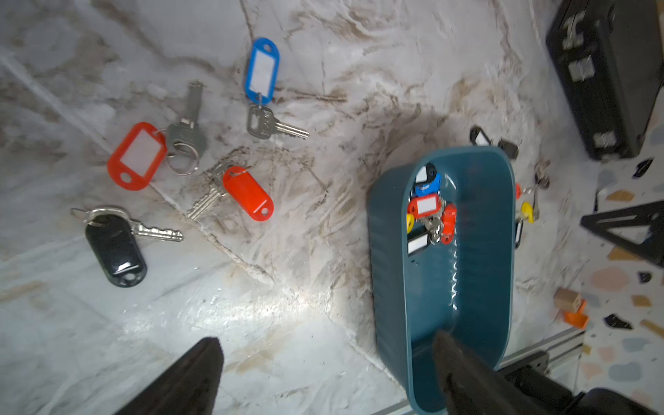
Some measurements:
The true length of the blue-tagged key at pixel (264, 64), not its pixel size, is 5 centimeters.
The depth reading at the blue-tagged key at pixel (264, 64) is 18 centimeters.
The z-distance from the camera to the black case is 33 centimeters.
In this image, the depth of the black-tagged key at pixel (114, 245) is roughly 15 centimeters.
